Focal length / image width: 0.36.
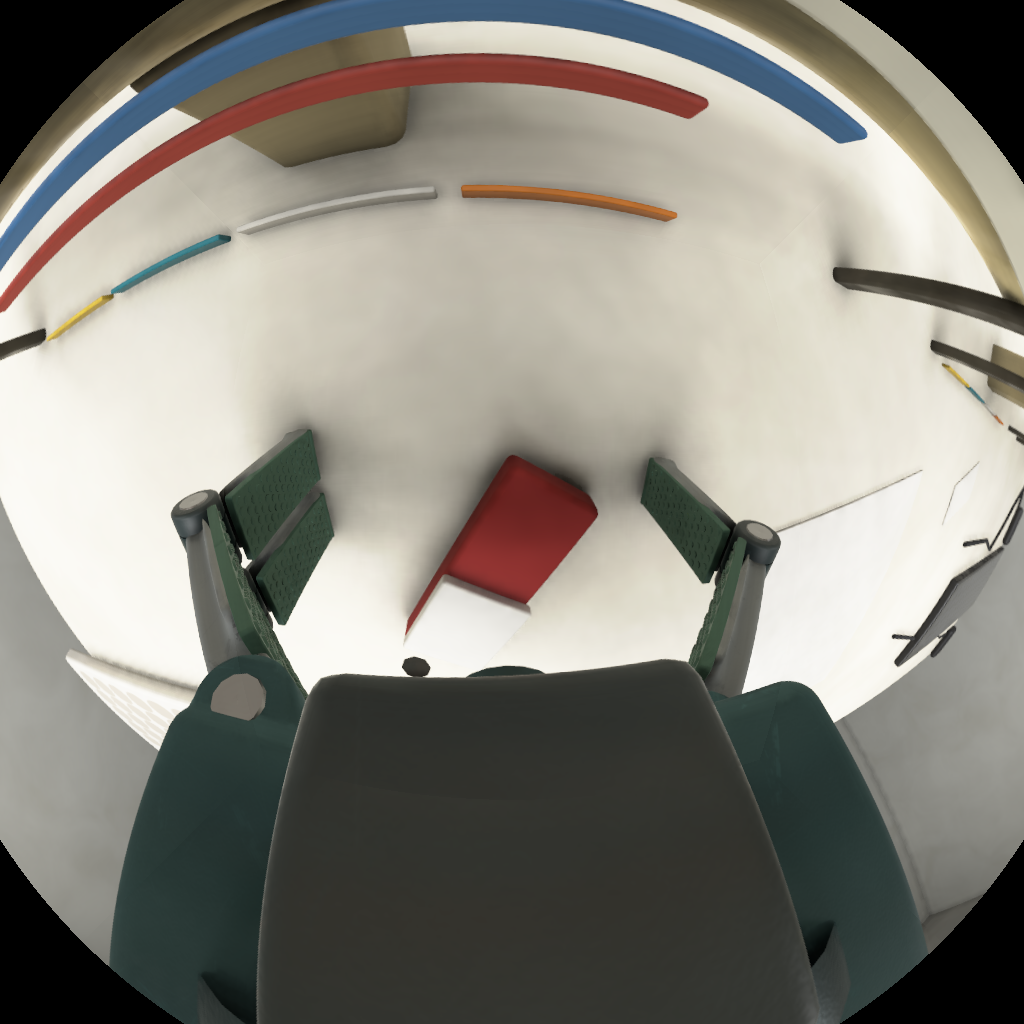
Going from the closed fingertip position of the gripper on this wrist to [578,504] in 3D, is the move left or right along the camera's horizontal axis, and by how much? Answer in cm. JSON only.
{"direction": "right", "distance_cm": 4.4}

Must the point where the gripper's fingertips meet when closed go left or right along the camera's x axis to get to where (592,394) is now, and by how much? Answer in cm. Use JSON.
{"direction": "right", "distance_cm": 5.0}

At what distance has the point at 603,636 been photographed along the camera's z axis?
0.812ft

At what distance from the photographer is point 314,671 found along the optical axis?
25.0 centimetres

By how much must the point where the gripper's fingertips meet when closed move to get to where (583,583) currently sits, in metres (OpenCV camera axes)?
(0.057, 0.059, 0.043)

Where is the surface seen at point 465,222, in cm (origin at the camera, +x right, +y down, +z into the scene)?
(-1.9, -11.7, 11.5)

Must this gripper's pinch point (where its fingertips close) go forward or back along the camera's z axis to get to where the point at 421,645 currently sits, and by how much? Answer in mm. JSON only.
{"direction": "forward", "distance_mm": 21}

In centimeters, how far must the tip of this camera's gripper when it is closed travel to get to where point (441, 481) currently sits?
2.1

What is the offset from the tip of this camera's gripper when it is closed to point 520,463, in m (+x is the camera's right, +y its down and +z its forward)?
(0.017, -0.007, -0.013)

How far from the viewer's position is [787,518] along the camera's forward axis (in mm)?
209

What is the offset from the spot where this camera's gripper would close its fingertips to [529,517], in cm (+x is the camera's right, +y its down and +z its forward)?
(2.1, 1.7, -0.8)

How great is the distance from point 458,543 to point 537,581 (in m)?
0.045

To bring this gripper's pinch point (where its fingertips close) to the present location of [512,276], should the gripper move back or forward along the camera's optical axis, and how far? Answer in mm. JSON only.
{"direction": "back", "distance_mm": 45}

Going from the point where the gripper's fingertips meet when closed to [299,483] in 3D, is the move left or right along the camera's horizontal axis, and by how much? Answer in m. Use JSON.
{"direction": "left", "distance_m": 0.081}

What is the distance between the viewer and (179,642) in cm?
23.1

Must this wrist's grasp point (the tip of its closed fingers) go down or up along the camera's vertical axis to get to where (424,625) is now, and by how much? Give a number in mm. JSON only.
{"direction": "down", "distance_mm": 76}

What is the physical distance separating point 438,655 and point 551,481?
12.1 cm

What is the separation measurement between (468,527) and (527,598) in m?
0.052

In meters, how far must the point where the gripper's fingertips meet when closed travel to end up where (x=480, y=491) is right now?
0.008

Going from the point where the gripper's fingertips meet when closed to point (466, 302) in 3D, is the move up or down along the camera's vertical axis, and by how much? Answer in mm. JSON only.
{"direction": "up", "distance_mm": 72}
